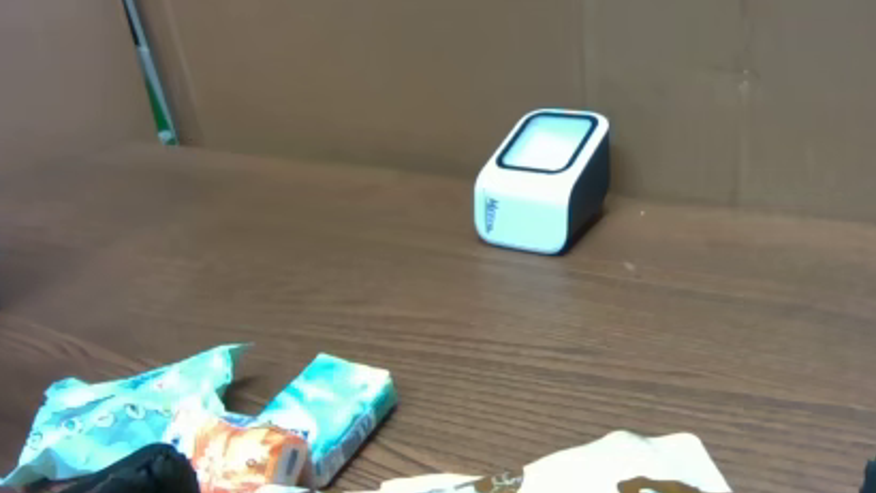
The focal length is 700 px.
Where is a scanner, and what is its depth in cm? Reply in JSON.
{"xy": [543, 182], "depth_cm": 56.3}
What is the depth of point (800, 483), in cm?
33.3
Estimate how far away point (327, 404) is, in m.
0.374
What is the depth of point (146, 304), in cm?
55.5
